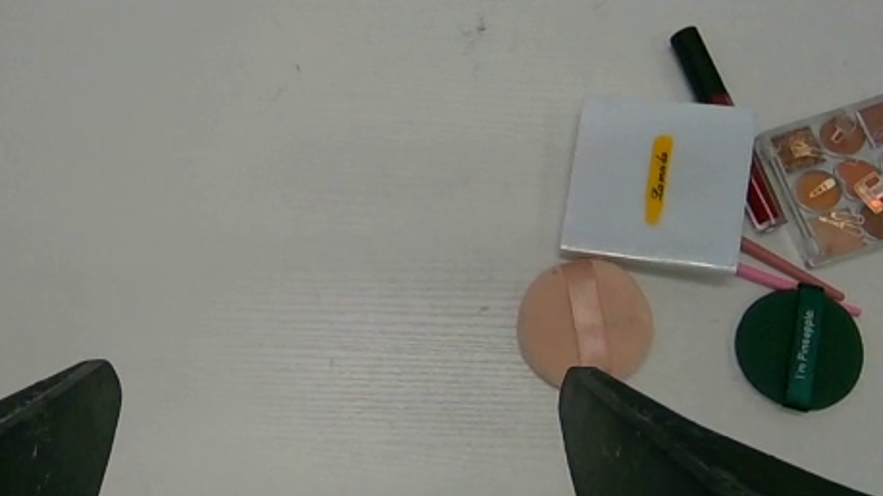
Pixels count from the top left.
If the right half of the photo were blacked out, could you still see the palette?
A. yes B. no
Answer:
B
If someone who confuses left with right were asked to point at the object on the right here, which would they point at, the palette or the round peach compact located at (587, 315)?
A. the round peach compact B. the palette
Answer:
A
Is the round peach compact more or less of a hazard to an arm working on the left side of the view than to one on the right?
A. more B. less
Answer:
B
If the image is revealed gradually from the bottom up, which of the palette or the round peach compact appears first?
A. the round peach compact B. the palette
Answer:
A
